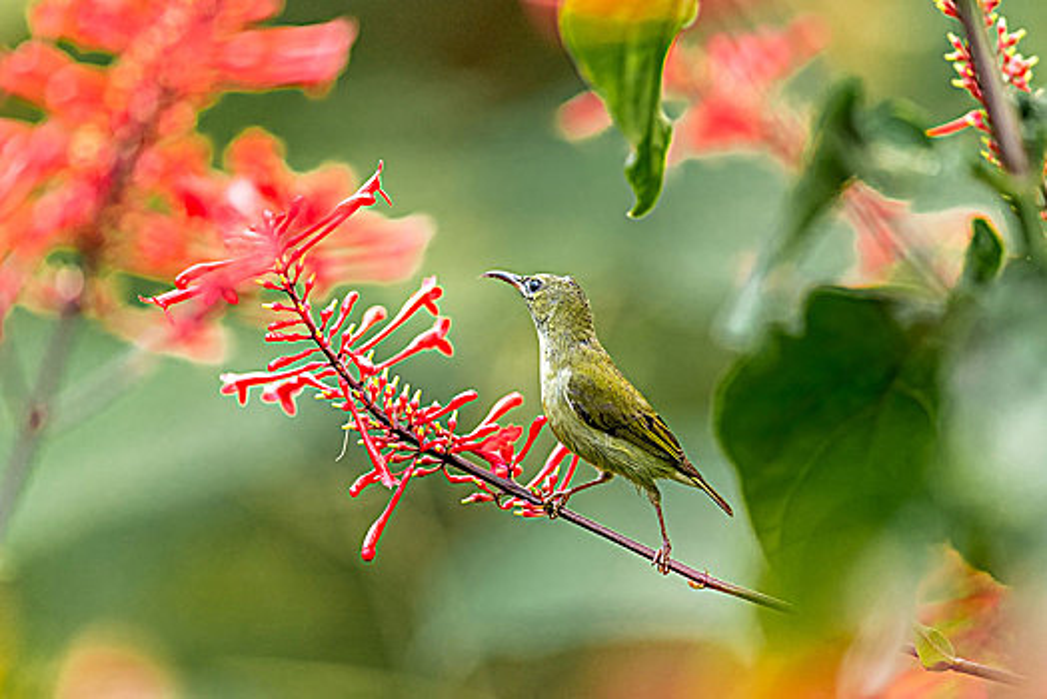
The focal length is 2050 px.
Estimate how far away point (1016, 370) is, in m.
0.42
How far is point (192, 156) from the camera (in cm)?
75.7
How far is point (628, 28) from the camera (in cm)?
46.9
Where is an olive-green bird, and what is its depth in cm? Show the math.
Position in the image: (600, 402)
Opposite edges: (516, 274), (668, 570)
Size in the image = √((668 − 516)² + (570 − 274)²) = 333 px
True size ≈ 9.7 cm
Distance = focal length × true size ÷ size in the image = 2050 × 9.7 ÷ 333 = 59.7 cm
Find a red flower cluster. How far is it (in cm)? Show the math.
Position in the image: (356, 362)
Opposite edges: (232, 246), (540, 514)
Size in the image = √((540 − 232)² + (514 − 246)²) = 408 px
True size ≈ 10.3 cm
Distance = focal length × true size ÷ size in the image = 2050 × 10.3 ÷ 408 = 51.8 cm
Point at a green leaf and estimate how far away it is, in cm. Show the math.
Position in the image: (832, 440)
Opposite edges: (804, 616), (860, 292)
Size in the image = √((860 − 804)² + (616 − 292)²) = 329 px
True size ≈ 8.0 cm
Distance = focal length × true size ÷ size in the image = 2050 × 8.0 ÷ 329 = 49.8 cm
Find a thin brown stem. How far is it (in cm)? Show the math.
Position in the image: (514, 486)
Opposite edges: (282, 282), (790, 610)
Size in the image = √((790 − 282)² + (610 − 282)²) = 605 px
True size ≈ 14.4 cm
Distance = focal length × true size ÷ size in the image = 2050 × 14.4 ÷ 605 = 48.8 cm
